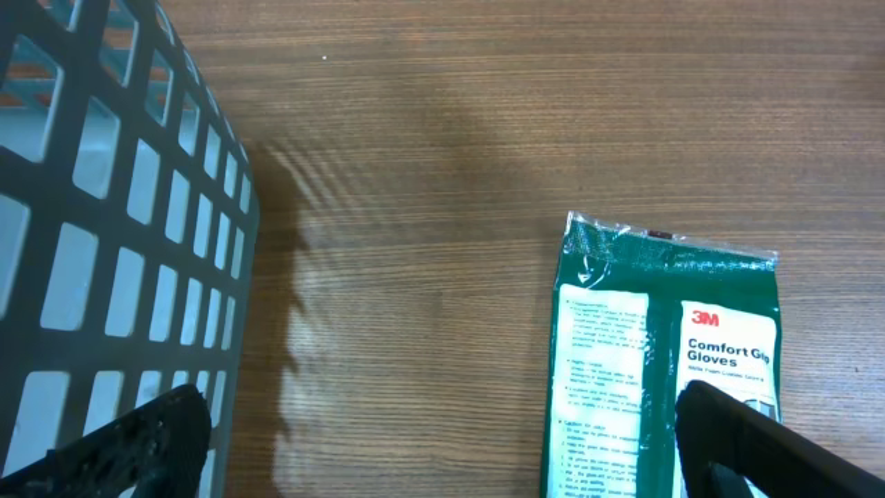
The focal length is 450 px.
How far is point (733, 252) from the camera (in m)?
0.275
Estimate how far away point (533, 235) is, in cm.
29.0
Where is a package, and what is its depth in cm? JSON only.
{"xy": [665, 320], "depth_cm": 26.0}
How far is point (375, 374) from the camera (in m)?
0.267
